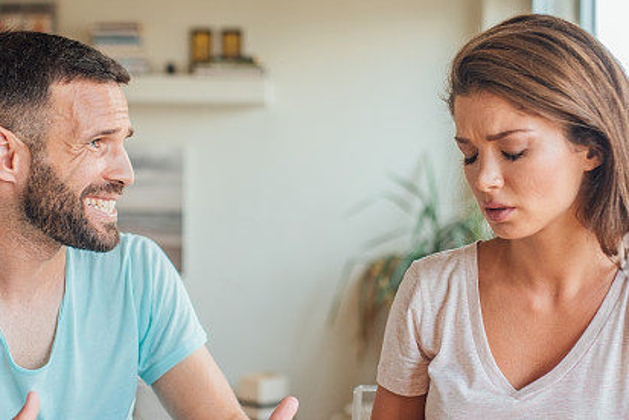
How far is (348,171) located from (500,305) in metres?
3.15

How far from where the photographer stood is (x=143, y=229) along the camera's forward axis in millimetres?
4619

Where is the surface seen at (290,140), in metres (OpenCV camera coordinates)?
(-0.12, -0.33, 4.64)

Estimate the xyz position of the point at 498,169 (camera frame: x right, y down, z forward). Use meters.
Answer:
(0.28, -0.06, 1.44)

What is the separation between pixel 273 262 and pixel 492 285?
315 centimetres

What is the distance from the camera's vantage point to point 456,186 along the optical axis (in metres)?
4.61

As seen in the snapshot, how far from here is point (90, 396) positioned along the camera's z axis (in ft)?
5.16

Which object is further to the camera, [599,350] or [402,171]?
[402,171]

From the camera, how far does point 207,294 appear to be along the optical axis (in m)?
4.65

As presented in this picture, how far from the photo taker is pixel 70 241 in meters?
1.61

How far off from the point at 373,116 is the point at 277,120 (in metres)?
0.46

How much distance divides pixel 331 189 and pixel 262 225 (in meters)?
0.38

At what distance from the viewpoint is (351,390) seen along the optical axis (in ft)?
15.1

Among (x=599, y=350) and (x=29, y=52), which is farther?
(x=29, y=52)

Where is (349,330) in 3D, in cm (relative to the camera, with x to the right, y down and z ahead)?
(17, 59, 465)

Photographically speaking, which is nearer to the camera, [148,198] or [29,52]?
[29,52]

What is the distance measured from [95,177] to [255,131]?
2.97m

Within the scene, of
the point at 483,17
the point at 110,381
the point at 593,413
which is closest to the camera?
the point at 593,413

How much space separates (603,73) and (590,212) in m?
0.22

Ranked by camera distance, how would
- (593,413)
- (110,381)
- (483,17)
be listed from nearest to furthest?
1. (593,413)
2. (110,381)
3. (483,17)

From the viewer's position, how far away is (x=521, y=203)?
4.70ft

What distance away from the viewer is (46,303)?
160 centimetres

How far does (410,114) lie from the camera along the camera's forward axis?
4.63 meters
